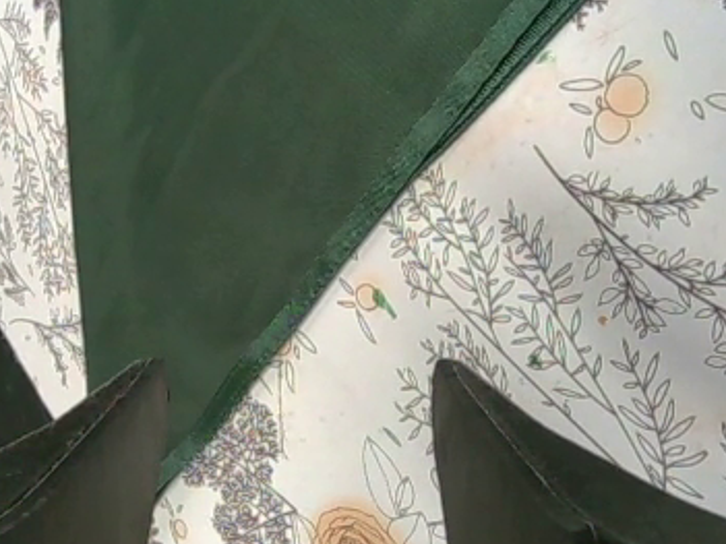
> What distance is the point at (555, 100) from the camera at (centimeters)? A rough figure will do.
20
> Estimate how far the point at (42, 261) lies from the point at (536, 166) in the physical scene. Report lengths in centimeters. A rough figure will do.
24
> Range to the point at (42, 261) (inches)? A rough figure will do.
14
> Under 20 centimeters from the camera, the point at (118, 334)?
no
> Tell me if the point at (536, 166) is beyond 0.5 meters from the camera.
no
